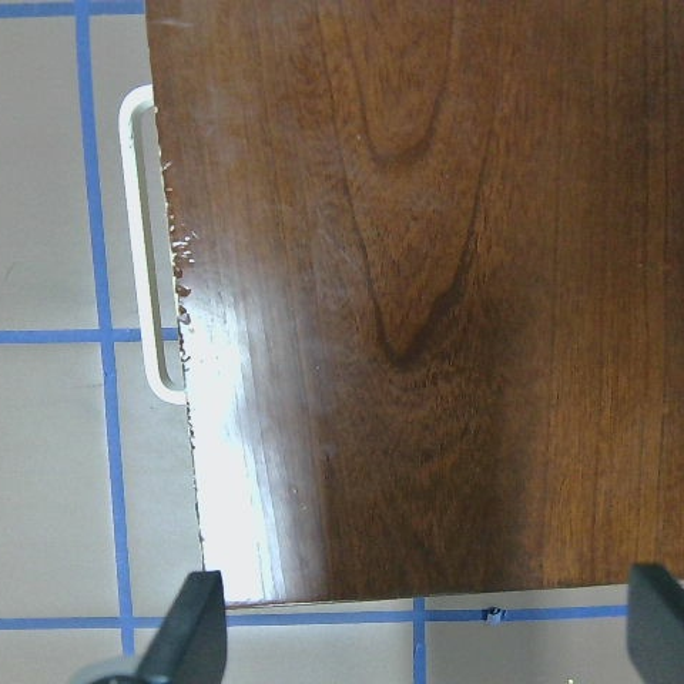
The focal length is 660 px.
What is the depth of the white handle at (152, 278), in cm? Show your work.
Actual size ≈ 16.2 cm
Opposite edges: (133, 90), (166, 401)
Size in the image = √((166 - 133)² + (401 - 90)²) = 313 px
Depth = focal length × actual size / size in the image = 660 × 16.2 / 313 = 34.2 cm
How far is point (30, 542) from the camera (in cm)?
53.3
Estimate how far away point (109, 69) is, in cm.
48.6
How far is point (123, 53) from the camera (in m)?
0.48
